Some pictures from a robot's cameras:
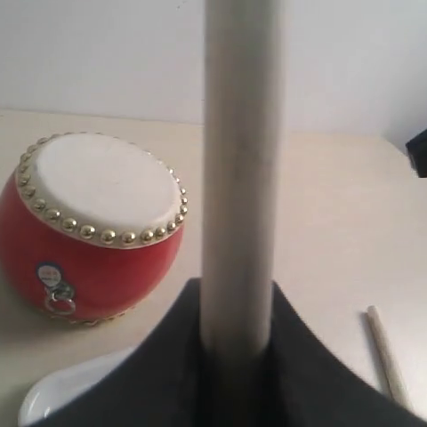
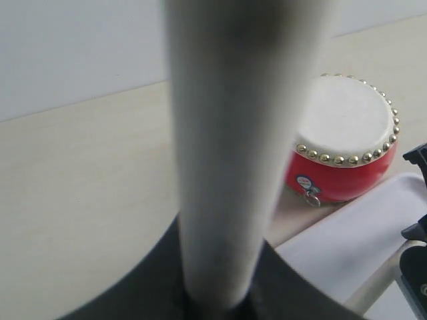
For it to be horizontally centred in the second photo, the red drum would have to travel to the left.
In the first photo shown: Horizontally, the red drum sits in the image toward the left.
